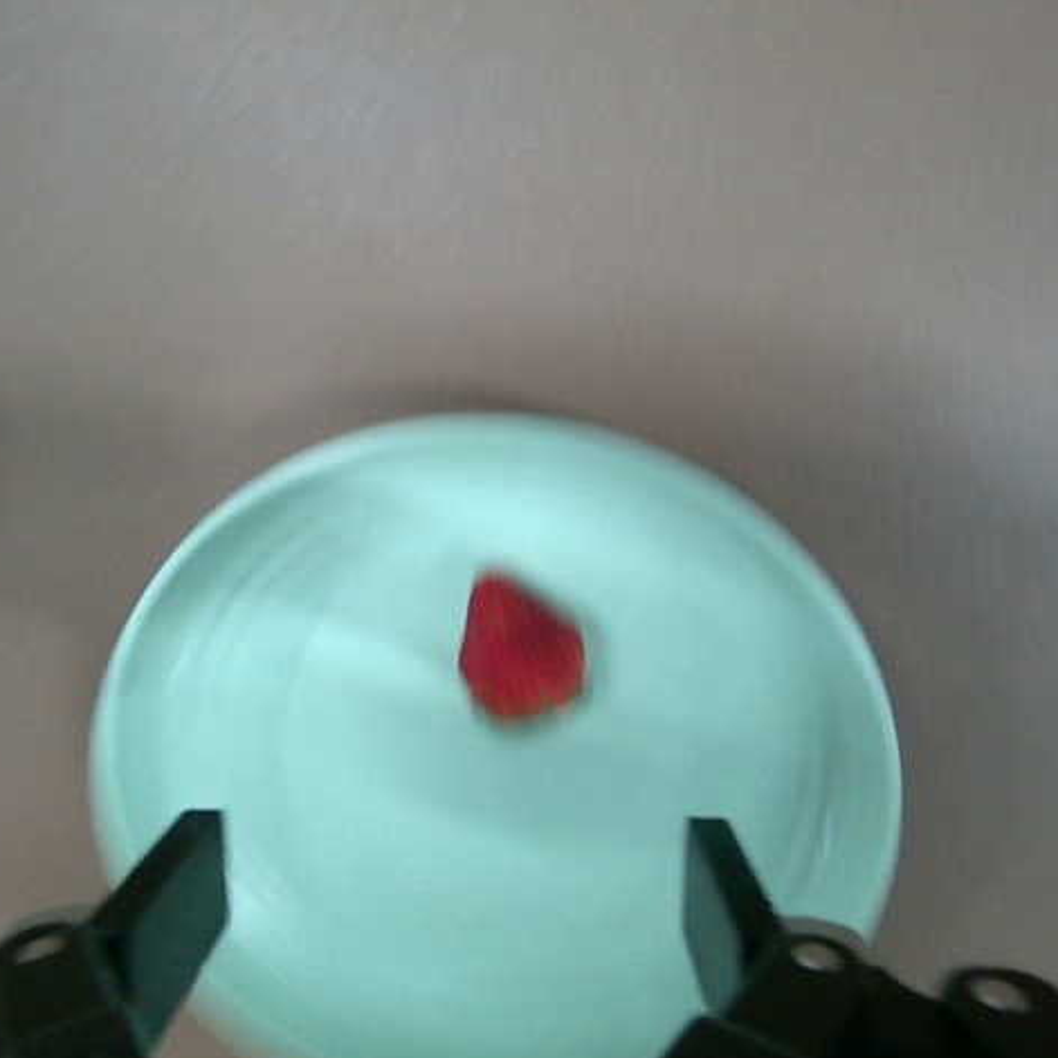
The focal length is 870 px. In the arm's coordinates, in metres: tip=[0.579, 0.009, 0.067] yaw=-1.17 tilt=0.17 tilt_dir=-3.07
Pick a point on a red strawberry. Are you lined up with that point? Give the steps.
Red strawberry: pixel (520, 659)
Spot straight below the gripper: (486, 709)
Error right in the picture ≈ 0.011 m
Error up in the picture ≈ 0.026 m
Picture right, in the arm's axes = (cos(yaw), sin(yaw)) = (cos(-1.17), sin(-1.17)) = (0.390, -0.921)
Picture up, in the arm's axes = (-sin(yaw), cos(yaw)) = (0.921, 0.390)
Move = error right · picture right + error up · picture up = 0.011 · (0.390, -0.921) + 0.026 · (0.921, 0.390) = (0.028, 0.000) m
Target = tip + move = (0.579, 0.009) + (0.028, 0.000) = (0.607, 0.009) m
Length of the move = √(0.028² + 0.000²) = 0.028 m
Lined up (within 0.02 m)? 0.028 ≥ 0.02, so no
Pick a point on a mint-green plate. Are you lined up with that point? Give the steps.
Mint-green plate: pixel (454, 888)
Spot straight below the gripper: (486, 709)
Error right in the picture ≈ -0.011 m
Error up in the picture ≈ -0.056 m
Picture right, in the arm's axes = (cos(yaw), sin(yaw)) = (cos(-1.17), sin(-1.17)) = (0.390, -0.921)
Picture up, in the arm's axes = (-sin(yaw), cos(yaw)) = (0.921, 0.390)
Move = error right · picture right + error up · picture up = -0.011 · (0.390, -0.921) + (-0.056) · (0.921, 0.390) = (-0.056, -0.012) m
Target = tip + move = (0.579, 0.009) + (-0.056, -0.012) = (0.523, -0.003) m
Length of the move = √((-0.056)² + (-0.012)²) = 0.057 m
Lined up (within 0.02 m)? 0.057 ≥ 0.02, so no
